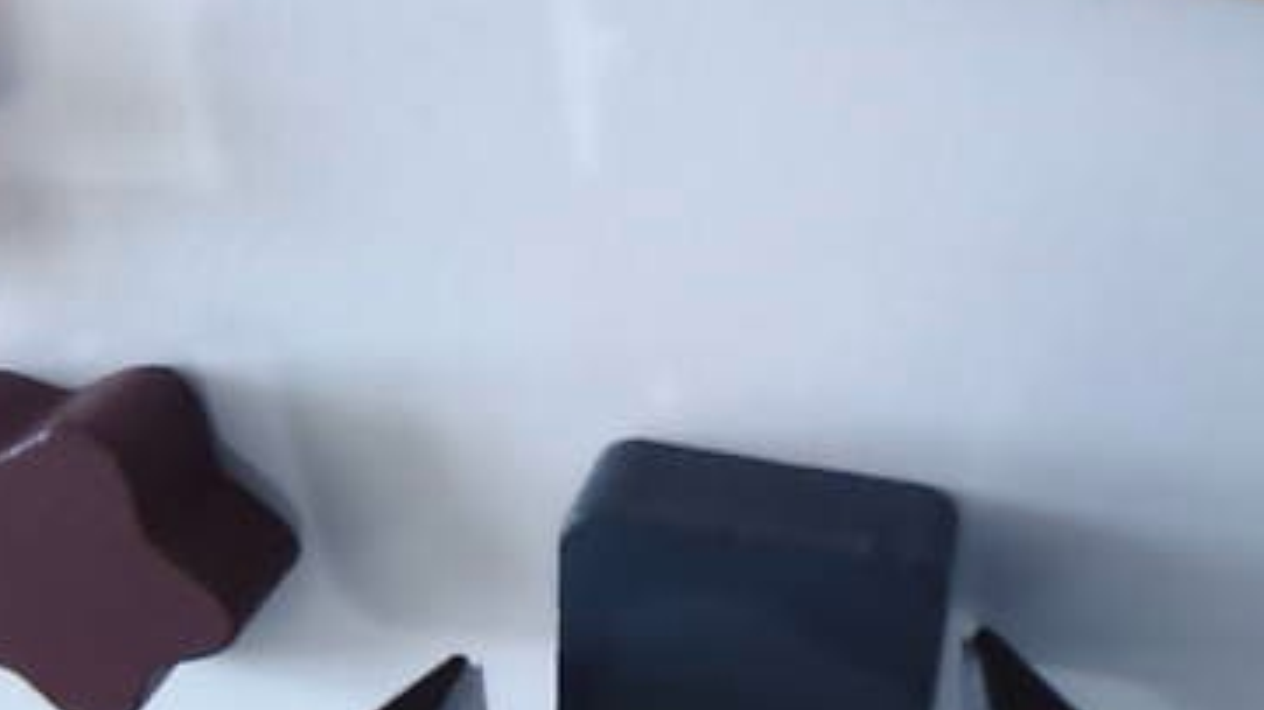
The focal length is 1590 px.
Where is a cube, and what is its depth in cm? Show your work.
Pixel: (751, 641)
Endpoints: (558, 615), (935, 678)
Apparent size = sqrt((935 - 558)^2 + (678 - 615)^2) = 382 px
True size: about 3.2 cm
Distance from the camera = focal length * true size / apparent size = 1590 * 3.2 / 382 = 13.3 cm
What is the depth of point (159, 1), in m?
0.125
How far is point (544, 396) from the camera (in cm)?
13.8
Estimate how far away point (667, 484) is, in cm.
13.3
